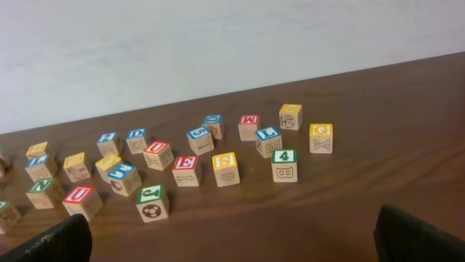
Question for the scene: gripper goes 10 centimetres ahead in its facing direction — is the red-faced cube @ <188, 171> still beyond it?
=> yes
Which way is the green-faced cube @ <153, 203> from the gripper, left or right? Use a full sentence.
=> With respect to the fingers, the green-faced cube @ <153, 203> is located on the left.
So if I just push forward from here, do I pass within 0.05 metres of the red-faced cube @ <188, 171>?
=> no
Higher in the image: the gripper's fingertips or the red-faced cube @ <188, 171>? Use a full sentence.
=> The red-faced cube @ <188, 171> is higher in the image.
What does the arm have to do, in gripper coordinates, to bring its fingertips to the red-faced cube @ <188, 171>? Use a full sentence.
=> The hand-frame displacement from the fingertips to the red-faced cube @ <188, 171> is 5.1 centimetres left, 12.3 centimetres down and 23.8 centimetres forward.
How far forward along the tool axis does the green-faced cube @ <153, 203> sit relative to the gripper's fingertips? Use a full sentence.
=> In the pointing direction, the distance still to close between the jaws and the green-faced cube @ <153, 203> is 18.9 centimetres.
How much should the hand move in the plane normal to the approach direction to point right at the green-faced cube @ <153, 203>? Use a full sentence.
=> The sideways and vertical offset from the gripper's axis to the green-faced cube @ <153, 203> is 8.5 centimetres left and 13.6 centimetres down.
